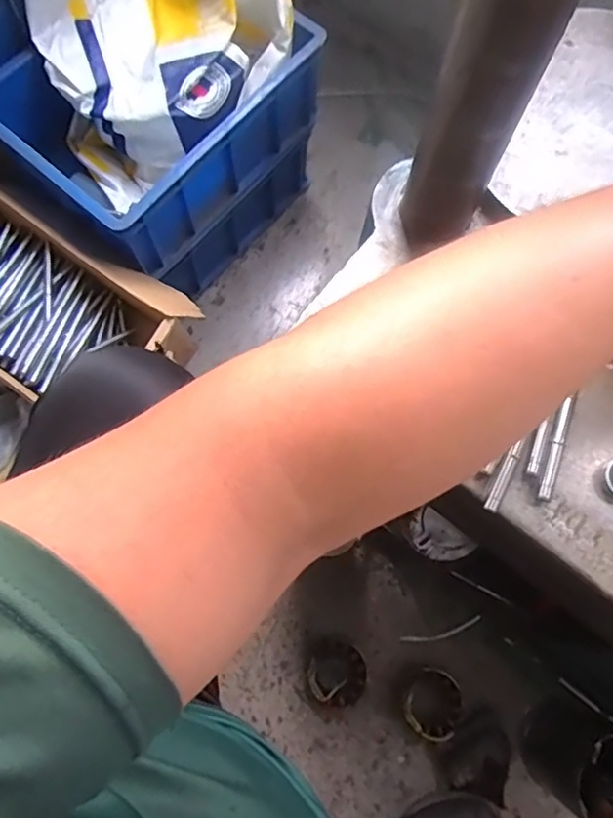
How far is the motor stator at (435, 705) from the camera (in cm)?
79.8
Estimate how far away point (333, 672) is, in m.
0.798
